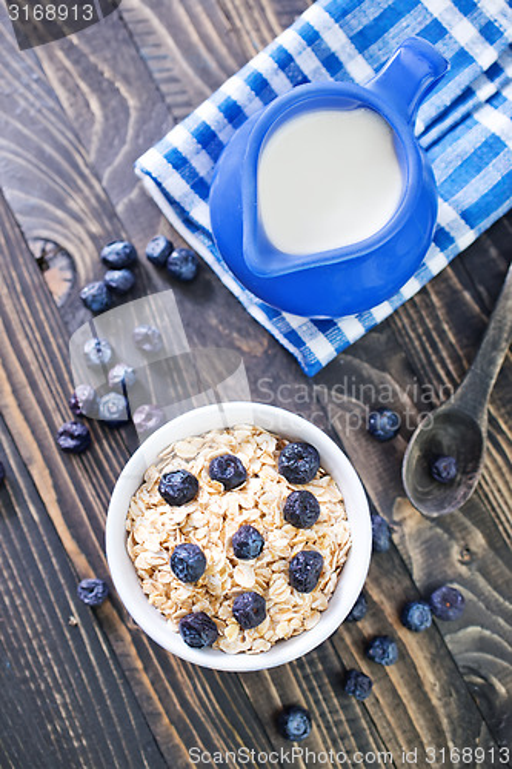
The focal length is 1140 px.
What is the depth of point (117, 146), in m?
0.529
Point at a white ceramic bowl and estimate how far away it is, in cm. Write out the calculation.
Pixel: (220, 422)
Opposite edges: (116, 585), (359, 483)
Size in the image = sqrt((359 - 116)^2 + (585 - 483)^2) = 264 px
True size: about 10.6 cm
Distance from the camera = focal length * true size / size in the image = 1140 * 10.6 / 264 = 45.8 cm
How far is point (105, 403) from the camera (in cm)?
52.0
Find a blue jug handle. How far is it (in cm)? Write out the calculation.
Pixel: (409, 76)
Opposite edges: (391, 103), (431, 43)
Size in the image = sqrt((431 - 391)^2 + (103 - 43)^2) = 72 px
True size: about 2.8 cm
Distance from the camera = focal length * true size / size in the image = 1140 * 2.8 / 72 = 44.3 cm
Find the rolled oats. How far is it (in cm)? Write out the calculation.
Pixel: (219, 531)
Opposite edges: (148, 469), (323, 609)
Size in the image = sqrt((323 - 148)^2 + (609 - 469)^2) = 224 px
True size: about 9.0 cm
Distance from the camera = focal length * true size / size in the image = 1140 * 9.0 / 224 = 45.8 cm
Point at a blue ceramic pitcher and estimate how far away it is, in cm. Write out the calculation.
Pixel: (351, 262)
Opposite edges: (268, 302), (428, 43)
Size in the image = sqrt((428 - 268)^2 + (302 - 43)^2) = 304 px
True size: about 12.0 cm
Distance from the camera = focal length * true size / size in the image = 1140 * 12.0 / 304 = 45.0 cm
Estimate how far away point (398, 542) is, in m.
0.532
